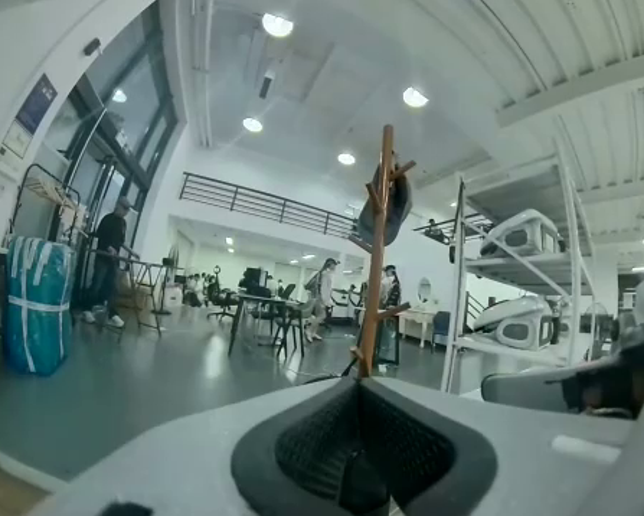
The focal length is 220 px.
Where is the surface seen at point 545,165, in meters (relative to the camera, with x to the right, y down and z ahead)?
(1.009, -0.461, 0.655)

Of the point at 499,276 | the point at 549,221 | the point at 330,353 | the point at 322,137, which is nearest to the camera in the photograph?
the point at 549,221

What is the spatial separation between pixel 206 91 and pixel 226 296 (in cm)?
439.3

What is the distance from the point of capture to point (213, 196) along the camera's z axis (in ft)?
18.35

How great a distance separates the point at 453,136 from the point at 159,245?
24.850 feet

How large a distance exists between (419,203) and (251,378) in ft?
23.04

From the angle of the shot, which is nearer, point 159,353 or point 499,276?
point 499,276

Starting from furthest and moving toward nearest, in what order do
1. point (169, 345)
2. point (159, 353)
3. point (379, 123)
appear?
point (379, 123), point (169, 345), point (159, 353)

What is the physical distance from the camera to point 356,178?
7.04m

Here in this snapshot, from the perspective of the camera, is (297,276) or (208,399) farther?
(297,276)

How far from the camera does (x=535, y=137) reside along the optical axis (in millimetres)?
1356

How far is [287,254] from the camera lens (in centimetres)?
633.3

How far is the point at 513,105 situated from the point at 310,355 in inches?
140.39

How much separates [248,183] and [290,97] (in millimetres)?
2557

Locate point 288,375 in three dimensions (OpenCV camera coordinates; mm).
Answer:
(-370, 1207, 2081)

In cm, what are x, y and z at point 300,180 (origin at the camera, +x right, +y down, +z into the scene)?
(-69.9, -239.1, 663.6)

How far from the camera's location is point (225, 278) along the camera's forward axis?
5.55 metres

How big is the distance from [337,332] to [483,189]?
4125 millimetres

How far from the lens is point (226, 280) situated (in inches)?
218.58

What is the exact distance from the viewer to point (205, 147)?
219.18 inches

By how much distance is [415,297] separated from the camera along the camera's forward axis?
4635 mm

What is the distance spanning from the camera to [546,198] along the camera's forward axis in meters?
0.82
